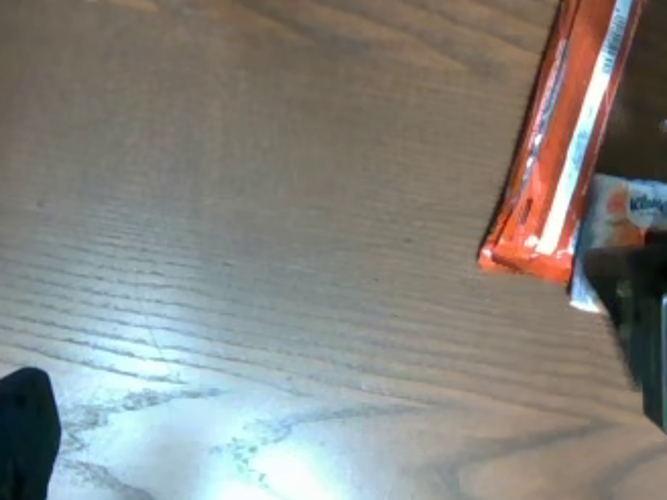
* **the orange-and-white packet at [527, 246] left-right relation to gripper:** right
* **the orange-and-white packet at [527, 246] forward separation from the jaw tips along the tool axis (centimetres):** 23
